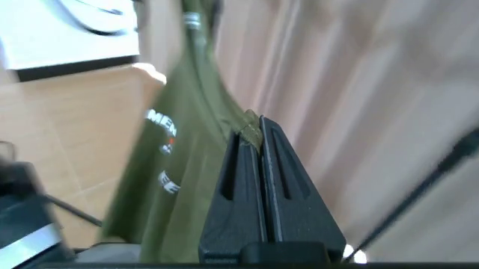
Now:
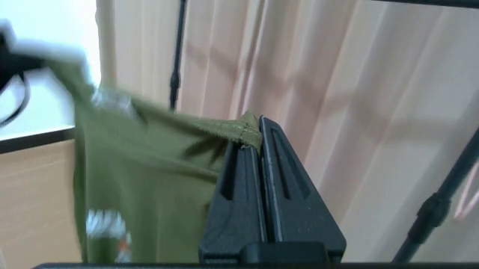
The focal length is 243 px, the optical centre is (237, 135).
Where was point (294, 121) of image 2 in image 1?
[336, 55]
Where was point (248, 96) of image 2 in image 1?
[290, 26]
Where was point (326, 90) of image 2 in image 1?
[378, 21]
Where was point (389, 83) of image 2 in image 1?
[455, 13]
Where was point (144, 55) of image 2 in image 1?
out of view
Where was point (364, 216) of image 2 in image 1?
[393, 155]
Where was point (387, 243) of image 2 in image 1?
[411, 182]
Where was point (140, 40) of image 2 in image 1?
out of view
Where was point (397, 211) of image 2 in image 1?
[428, 152]
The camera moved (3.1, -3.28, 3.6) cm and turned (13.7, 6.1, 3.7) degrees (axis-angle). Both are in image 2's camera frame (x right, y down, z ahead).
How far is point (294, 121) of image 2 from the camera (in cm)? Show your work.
Match in image 1: (336, 55)
Lens distortion: small
Corrected for the turn = (336, 55) rotated by (-13.7, -6.1, -3.7) degrees = (300, 113)
Shift in y = 113 - 121 = -8 px, too small to triangulate
Depth by eye ≈ 78.1 cm
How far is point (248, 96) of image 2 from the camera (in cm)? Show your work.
Match in image 1: (290, 26)
Lens distortion: small
Corrected for the turn = (290, 26) rotated by (-13.7, -6.1, -3.7) degrees = (256, 89)
Shift in x = 256 - 248 = 8 px, too small to triangulate
Depth by eye ≈ 84.1 cm
